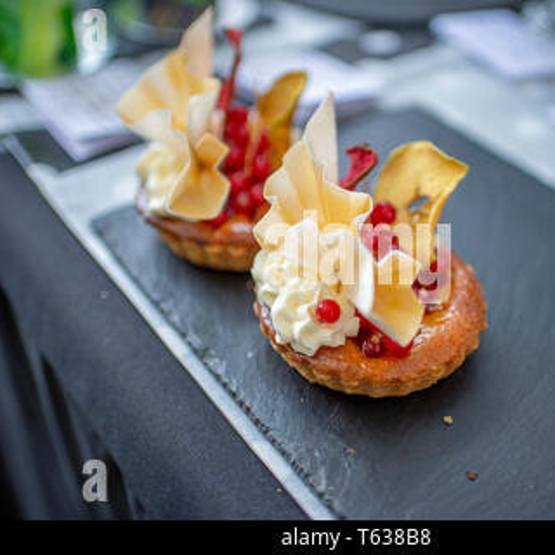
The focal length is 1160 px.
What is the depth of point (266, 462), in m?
0.40
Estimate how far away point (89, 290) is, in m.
0.46
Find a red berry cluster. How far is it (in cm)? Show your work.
Position in the image: (243, 167)
Edges: (243, 106), (243, 214)
Apparent size = 214 - 106 = 108 px
Physical size ≈ 4.3 cm
Depth = focal length × physical size / apparent size = 1160 × 4.3 / 108 = 46.2 cm
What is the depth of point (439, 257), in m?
0.43
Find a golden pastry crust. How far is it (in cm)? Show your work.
Position in the image: (398, 372)
Edges: (302, 375), (486, 321)
Apparent size = √((486 - 302)² + (375 - 321)²) = 192 px
Physical size ≈ 6.7 cm
Depth = focal length × physical size / apparent size = 1160 × 6.7 / 192 = 40.5 cm
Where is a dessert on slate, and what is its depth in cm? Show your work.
Position in the image: (363, 266)
Edges: (318, 110), (404, 394)
Apparent size = √((404 - 318)² + (394 - 110)²) = 297 px
Physical size ≈ 10.3 cm
Depth = focal length × physical size / apparent size = 1160 × 10.3 / 297 = 40.2 cm
